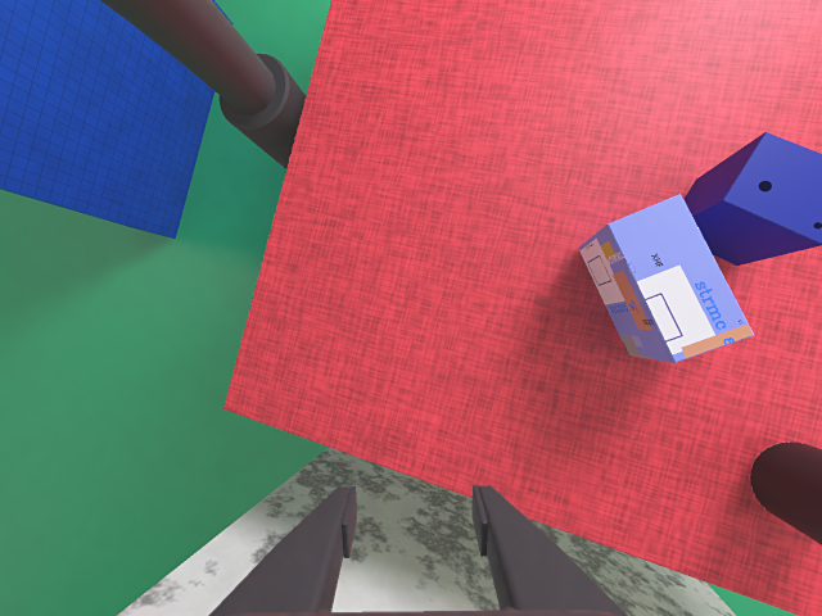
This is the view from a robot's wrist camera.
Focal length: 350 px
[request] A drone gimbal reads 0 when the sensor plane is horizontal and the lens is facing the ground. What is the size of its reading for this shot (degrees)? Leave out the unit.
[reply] 11
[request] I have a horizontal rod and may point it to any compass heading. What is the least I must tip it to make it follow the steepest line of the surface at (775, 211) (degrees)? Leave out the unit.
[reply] 0
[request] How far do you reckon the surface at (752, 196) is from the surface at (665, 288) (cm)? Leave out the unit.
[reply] 8.3
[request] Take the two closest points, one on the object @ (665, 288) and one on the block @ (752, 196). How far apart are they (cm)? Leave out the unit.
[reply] 2.0
